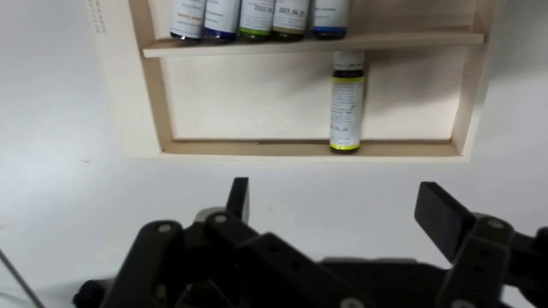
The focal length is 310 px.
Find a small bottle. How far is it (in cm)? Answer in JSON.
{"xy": [255, 17], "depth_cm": 22.3}
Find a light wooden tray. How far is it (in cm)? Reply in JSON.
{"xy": [214, 102], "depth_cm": 27.5}
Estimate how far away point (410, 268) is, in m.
0.093
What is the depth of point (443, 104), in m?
0.248
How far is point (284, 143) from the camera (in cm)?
28.2
